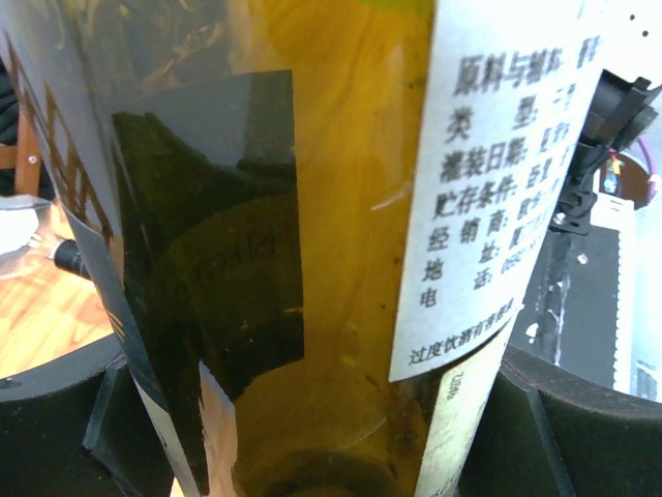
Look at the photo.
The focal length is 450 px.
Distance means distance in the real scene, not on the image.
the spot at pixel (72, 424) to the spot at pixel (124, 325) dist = 20 mm
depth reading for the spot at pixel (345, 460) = 70 mm
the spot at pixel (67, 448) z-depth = 68 mm
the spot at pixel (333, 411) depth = 66 mm
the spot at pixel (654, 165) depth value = 555 mm
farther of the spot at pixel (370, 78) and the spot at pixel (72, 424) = the spot at pixel (72, 424)
